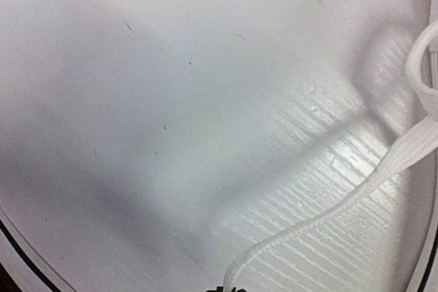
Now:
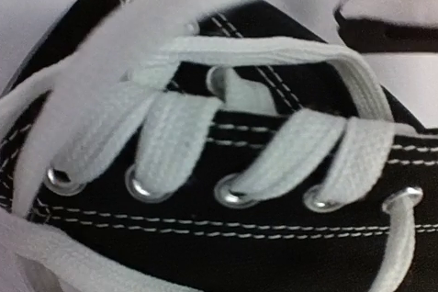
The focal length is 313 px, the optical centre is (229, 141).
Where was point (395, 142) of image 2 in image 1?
moved
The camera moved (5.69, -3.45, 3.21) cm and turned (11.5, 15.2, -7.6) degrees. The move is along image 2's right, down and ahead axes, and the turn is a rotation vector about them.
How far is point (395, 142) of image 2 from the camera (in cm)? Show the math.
In image 1: it moved, so can't triangulate
Estimated depth ≈ 5.6 cm
